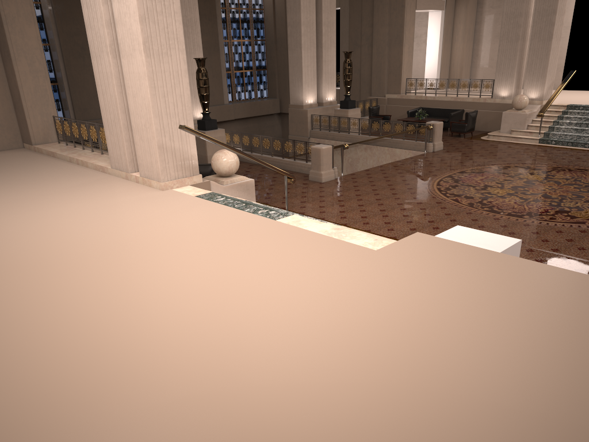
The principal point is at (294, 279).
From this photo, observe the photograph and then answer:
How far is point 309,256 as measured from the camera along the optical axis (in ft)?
17.0

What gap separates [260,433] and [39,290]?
9.56 feet

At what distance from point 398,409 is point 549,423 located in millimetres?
817

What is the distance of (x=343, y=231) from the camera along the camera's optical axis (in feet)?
19.3

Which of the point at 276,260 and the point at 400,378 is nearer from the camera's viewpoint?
the point at 400,378

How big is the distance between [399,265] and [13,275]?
12.4 feet

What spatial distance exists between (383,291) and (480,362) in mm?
1212

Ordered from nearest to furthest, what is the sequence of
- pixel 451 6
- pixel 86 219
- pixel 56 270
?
pixel 56 270 → pixel 86 219 → pixel 451 6

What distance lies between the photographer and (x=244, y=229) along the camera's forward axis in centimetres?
605

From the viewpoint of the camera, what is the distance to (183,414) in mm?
2980

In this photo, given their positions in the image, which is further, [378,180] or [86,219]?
[378,180]

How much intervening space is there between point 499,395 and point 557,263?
4.95m

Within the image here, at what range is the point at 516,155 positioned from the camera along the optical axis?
1412 cm

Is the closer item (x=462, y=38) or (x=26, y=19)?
(x=26, y=19)

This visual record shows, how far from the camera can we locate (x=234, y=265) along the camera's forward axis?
5.05m

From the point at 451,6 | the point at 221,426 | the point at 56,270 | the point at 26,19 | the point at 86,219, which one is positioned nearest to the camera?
the point at 221,426

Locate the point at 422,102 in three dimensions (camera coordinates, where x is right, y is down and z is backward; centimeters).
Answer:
(499, -687, -1975)

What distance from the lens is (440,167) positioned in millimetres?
13132

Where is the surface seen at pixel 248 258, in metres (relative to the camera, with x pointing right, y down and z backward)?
(-0.47, -0.21, -5.19)

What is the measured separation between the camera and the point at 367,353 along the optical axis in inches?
138

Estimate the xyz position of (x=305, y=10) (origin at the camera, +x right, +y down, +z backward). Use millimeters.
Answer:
(356, -8987, -16931)

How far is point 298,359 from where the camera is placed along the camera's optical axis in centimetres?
346

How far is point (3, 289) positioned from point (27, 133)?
8.55 metres
